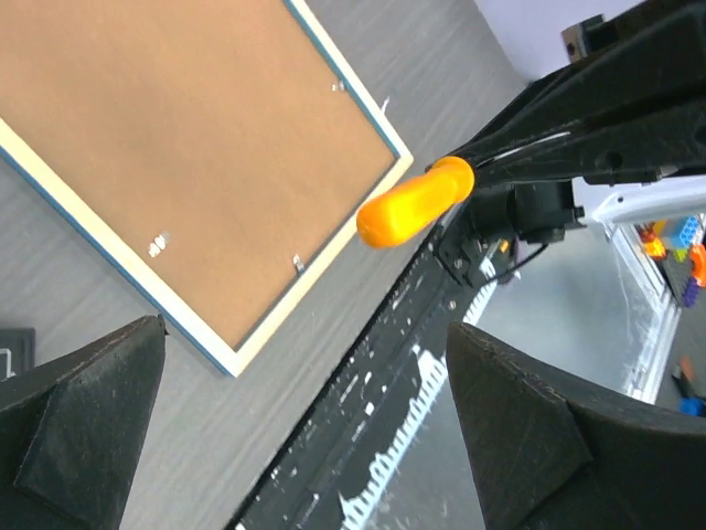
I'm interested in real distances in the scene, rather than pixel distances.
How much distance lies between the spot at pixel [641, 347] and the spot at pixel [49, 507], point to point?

~1025 mm

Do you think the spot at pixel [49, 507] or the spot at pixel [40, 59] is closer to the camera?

Should be the spot at pixel [49, 507].

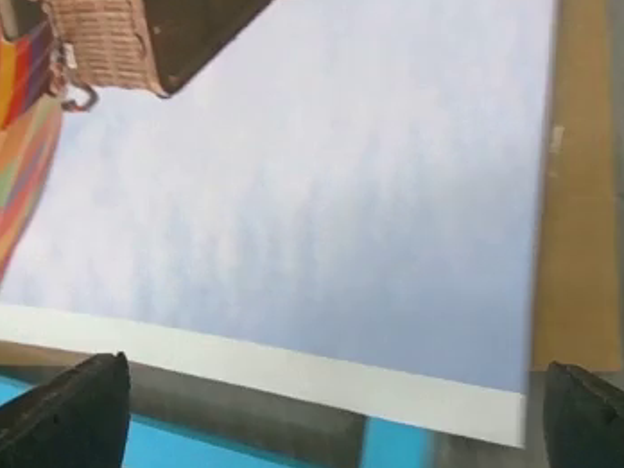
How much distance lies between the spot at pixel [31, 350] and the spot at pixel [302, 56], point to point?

~174 mm

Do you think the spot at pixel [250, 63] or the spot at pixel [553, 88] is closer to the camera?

Should be the spot at pixel [553, 88].

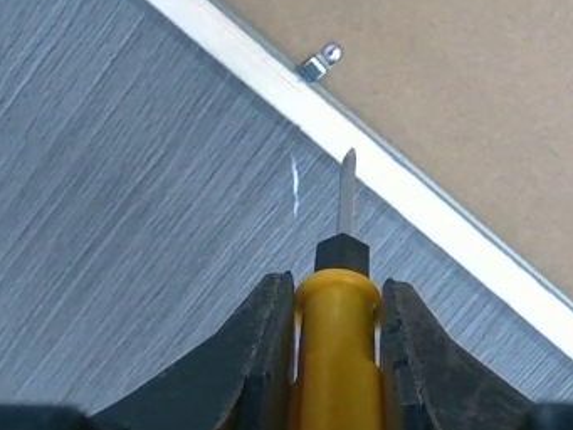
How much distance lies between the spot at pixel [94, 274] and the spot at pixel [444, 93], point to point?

~170 mm

